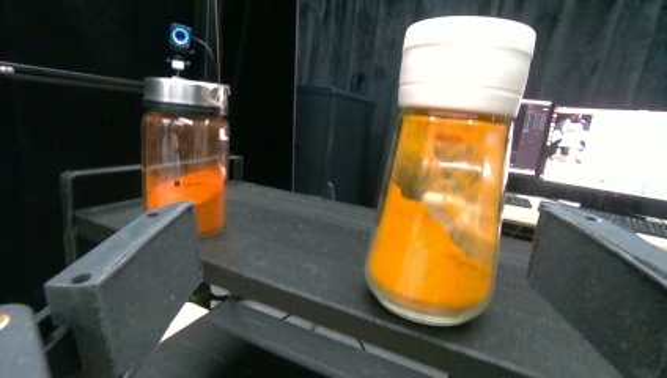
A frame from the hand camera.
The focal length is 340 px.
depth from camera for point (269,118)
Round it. Point (269,118) is at a depth of 1.4 m.
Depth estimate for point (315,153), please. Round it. Point (315,153) is at a depth of 1.7 m.
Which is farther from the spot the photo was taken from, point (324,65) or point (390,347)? Of point (324,65) and point (390,347), the more distant from the viewpoint is point (324,65).
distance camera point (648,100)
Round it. The distance from the camera to point (648,100) is 1.7 m.
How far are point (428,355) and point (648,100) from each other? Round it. Taking depth into account, point (428,355) and point (648,100) are 2.2 m apart.
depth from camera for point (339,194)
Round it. Point (339,194) is at a depth of 2.1 m.
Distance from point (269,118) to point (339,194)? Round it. The actual distance between point (339,194) and point (269,118) is close to 0.8 m.
